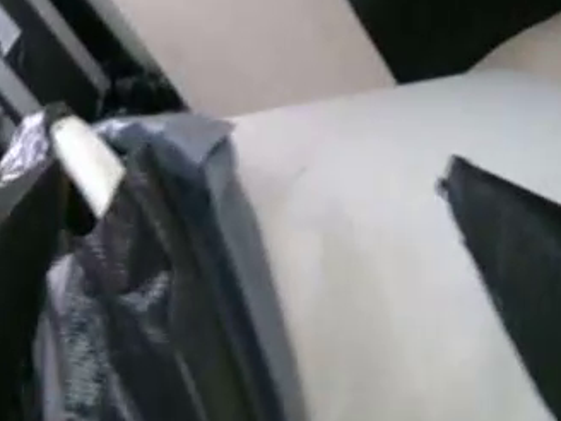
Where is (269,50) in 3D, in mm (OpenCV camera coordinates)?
(-16, -149, 692)

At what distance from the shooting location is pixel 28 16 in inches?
45.05

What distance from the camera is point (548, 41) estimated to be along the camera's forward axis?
1.625 ft

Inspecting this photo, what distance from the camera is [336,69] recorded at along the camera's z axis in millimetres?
651

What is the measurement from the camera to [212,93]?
84.0 centimetres

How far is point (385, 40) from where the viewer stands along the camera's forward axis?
480mm

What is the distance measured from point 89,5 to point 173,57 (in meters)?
0.548

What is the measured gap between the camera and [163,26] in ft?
2.601

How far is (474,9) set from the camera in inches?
18.37

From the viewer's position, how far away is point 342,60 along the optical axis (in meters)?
0.634

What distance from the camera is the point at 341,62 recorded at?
0.636 m

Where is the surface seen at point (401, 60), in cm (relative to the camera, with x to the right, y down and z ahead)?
(9.9, -9.6, 48.8)

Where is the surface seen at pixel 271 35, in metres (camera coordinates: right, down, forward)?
(-0.014, -0.159, 0.671)
